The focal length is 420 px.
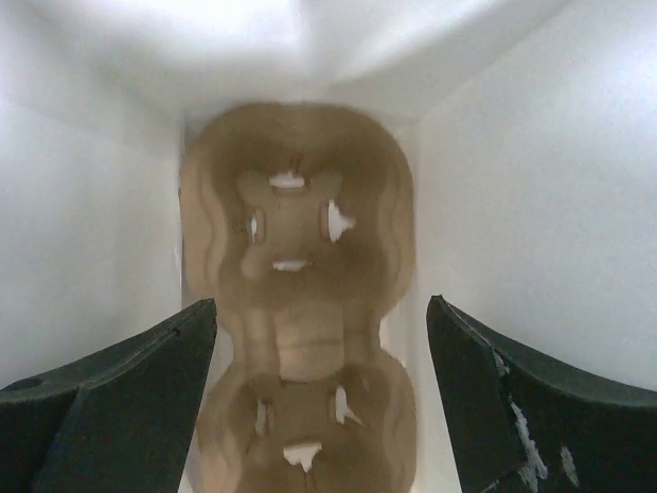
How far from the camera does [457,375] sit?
0.381 feet

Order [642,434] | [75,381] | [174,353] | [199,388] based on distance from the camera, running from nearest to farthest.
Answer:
1. [642,434]
2. [75,381]
3. [174,353]
4. [199,388]

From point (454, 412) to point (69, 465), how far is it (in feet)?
0.312

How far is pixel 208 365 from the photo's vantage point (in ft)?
0.451

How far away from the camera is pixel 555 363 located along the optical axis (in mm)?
88

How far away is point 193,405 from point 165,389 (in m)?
0.024

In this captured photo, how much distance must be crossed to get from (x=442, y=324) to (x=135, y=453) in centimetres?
9.1

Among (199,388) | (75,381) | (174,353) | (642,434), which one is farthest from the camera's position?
(199,388)

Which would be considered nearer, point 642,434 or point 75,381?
point 642,434

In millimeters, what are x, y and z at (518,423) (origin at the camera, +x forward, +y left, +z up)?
(79, -37, -34)

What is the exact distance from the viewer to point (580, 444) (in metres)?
0.060

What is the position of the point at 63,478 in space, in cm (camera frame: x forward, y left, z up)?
(6.5, 4.2, -3.7)

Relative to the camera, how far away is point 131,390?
84 millimetres

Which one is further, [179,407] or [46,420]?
[179,407]

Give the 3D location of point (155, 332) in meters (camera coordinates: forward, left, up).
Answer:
(0.107, 0.045, -0.022)

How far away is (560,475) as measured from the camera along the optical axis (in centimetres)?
6.7

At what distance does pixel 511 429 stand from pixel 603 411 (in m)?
0.031

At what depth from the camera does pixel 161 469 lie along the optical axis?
99 millimetres

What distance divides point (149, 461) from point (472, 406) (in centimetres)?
7.8

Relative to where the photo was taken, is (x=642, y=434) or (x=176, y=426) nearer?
(x=642, y=434)

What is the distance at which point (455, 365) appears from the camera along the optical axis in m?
0.118

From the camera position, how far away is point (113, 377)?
0.078 meters
